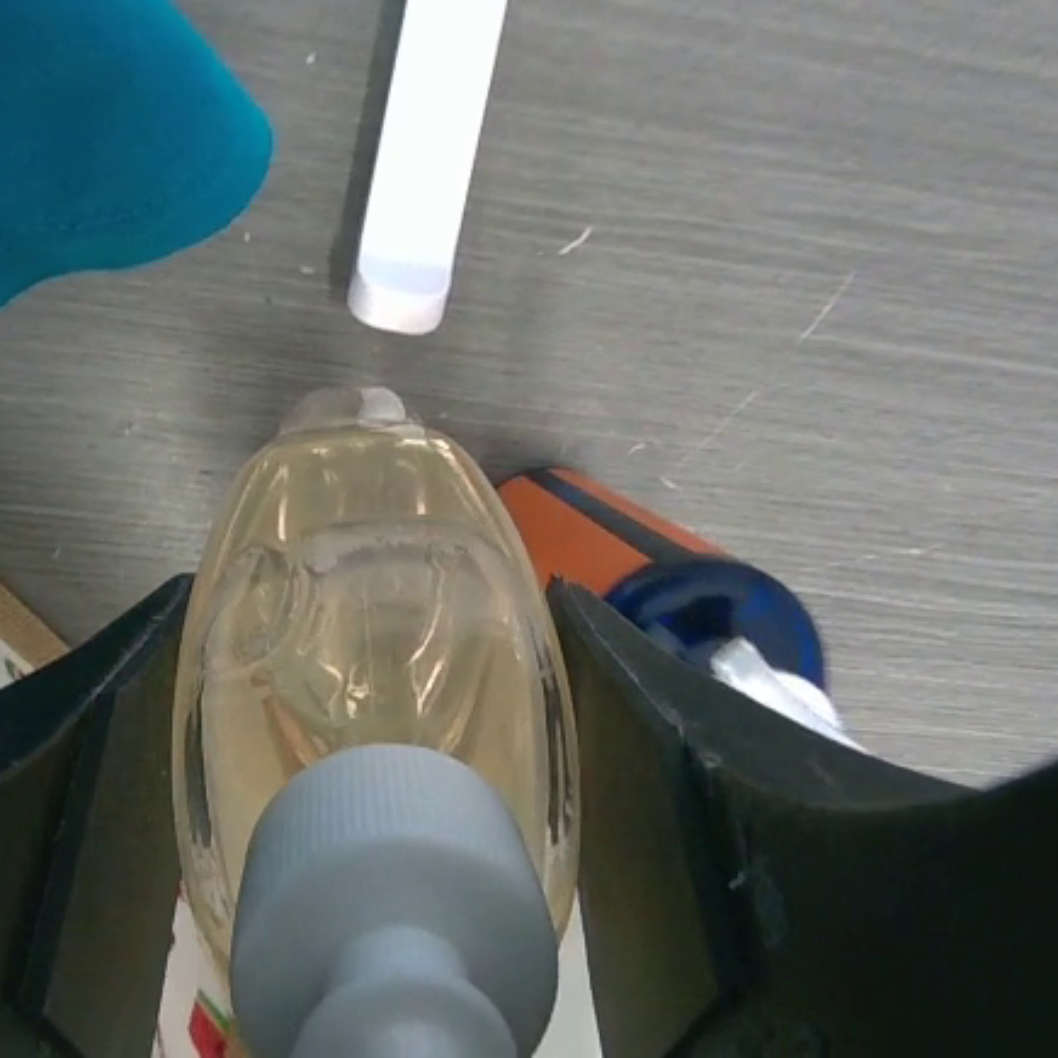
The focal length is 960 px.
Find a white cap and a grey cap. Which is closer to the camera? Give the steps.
White cap: at (401, 299), depth ≈ 28.4 cm
Grey cap: at (391, 925), depth ≈ 8.3 cm
Comparison: 8.3 < 28.4
Closer to the camera: grey cap
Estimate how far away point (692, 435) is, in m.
0.329
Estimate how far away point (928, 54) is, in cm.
31.4
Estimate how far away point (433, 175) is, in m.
0.284
